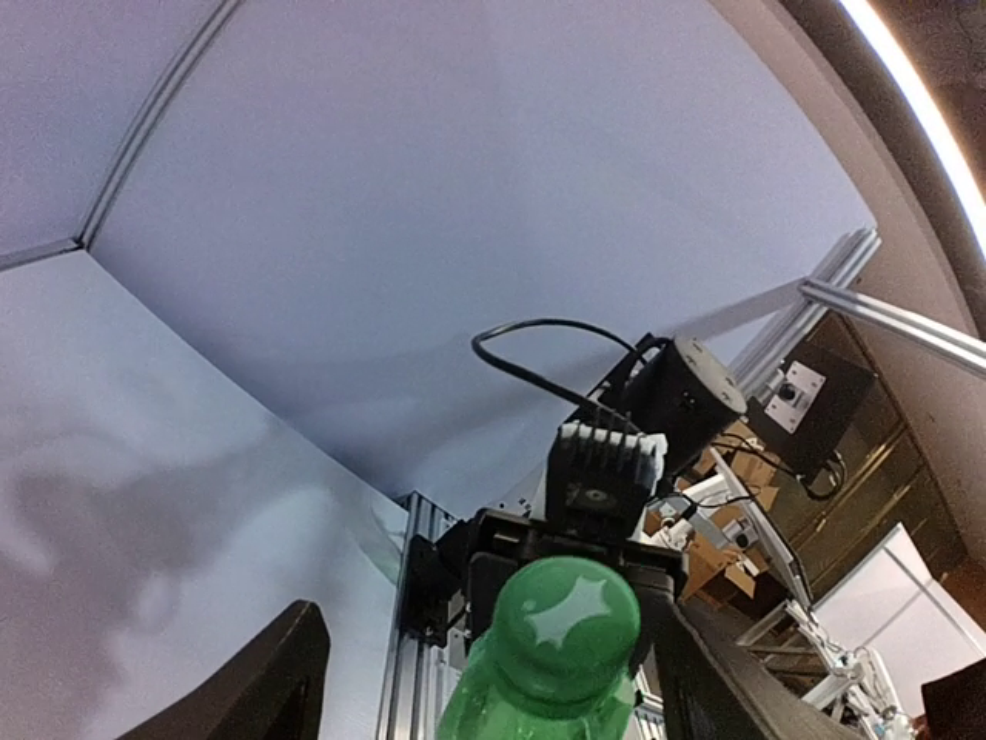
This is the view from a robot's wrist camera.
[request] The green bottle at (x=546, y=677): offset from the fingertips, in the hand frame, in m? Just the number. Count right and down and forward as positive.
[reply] 0.011, 0.006, -0.007
